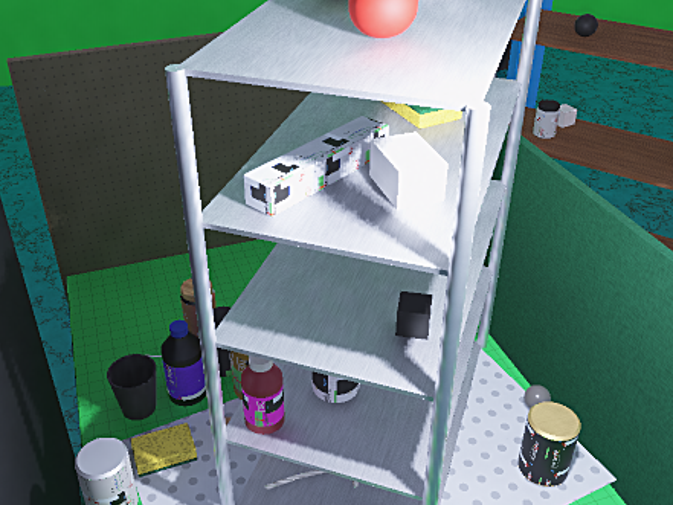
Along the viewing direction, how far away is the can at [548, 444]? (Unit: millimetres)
1083mm
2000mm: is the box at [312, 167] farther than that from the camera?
no
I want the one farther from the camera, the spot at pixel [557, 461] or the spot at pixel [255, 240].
the spot at pixel [255, 240]
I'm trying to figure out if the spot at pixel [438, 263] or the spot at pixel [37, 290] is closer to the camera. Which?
the spot at pixel [438, 263]
